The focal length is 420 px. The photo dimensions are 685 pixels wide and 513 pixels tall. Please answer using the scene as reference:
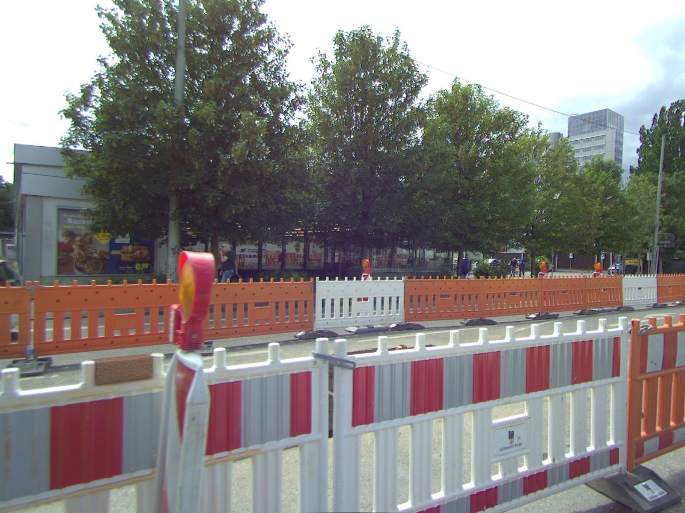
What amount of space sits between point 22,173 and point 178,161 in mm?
6783

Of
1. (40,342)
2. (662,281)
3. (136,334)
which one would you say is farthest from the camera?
(662,281)

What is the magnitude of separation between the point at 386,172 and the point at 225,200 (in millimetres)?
6153

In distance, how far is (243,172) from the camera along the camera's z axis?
13537 millimetres

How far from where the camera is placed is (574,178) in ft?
78.6

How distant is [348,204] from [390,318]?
8.16m

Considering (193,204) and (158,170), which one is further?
(193,204)

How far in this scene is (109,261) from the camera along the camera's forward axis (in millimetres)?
17304

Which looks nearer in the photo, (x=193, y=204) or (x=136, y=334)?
(x=136, y=334)

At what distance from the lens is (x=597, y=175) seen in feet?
91.3

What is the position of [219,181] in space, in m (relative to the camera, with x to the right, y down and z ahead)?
(-3.50, -2.07, 12.19)

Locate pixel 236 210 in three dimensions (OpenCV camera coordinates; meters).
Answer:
(-3.01, -1.26, 12.11)

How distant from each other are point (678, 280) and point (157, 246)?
20893 millimetres

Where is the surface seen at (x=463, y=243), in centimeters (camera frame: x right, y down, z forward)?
(627, -65, 2154)

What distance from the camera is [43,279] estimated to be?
25.4ft

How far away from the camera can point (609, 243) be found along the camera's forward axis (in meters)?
27.4

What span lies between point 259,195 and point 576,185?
20.5 metres

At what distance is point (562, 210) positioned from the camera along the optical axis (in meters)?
25.9

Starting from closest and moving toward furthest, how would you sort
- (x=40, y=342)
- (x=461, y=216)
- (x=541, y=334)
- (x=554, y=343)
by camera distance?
(x=40, y=342)
(x=554, y=343)
(x=541, y=334)
(x=461, y=216)

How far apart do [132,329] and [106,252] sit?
12.6 metres

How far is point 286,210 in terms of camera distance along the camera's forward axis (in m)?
17.0

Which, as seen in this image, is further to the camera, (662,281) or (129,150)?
(662,281)

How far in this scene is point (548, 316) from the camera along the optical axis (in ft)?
35.9
